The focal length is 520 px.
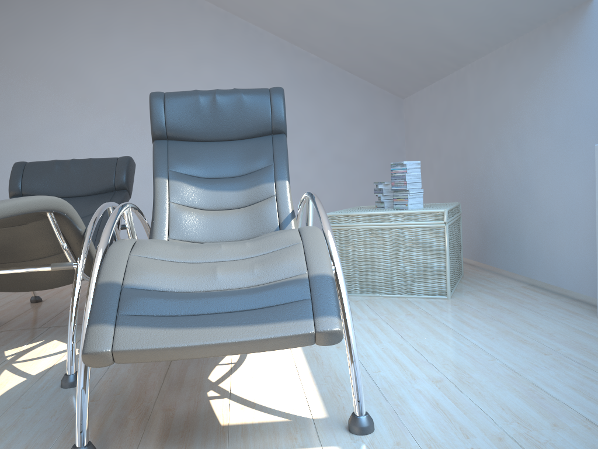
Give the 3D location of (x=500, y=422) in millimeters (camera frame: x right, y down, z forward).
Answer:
(567, 557, 1459)

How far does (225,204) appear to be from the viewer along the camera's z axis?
2.56 m

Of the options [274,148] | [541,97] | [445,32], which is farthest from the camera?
[445,32]

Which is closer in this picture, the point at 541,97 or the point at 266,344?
the point at 266,344

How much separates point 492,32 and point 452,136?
3.58 ft

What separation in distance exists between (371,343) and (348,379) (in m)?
0.42

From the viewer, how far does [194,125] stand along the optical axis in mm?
2769

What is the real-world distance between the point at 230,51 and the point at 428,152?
7.09 feet

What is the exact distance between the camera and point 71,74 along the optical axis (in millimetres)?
4944

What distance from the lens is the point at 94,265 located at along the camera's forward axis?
1.64 m

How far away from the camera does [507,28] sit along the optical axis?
3.10 metres

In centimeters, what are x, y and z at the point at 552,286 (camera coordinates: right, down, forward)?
(145, 35, 297)

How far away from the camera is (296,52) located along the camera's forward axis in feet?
17.0

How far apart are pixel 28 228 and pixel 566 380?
2122mm

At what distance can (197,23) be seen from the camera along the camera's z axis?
5046 millimetres

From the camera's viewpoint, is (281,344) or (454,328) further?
(454,328)

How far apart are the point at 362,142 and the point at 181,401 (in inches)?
157

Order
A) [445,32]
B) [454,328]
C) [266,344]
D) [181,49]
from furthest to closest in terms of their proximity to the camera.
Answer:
[181,49], [445,32], [454,328], [266,344]

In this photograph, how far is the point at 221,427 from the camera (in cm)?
153

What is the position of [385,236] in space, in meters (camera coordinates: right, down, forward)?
(0.51, 0.07, 3.06)

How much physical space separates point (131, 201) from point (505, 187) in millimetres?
3442

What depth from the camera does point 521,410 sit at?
1.53 meters

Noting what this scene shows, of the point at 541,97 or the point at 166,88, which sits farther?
the point at 166,88
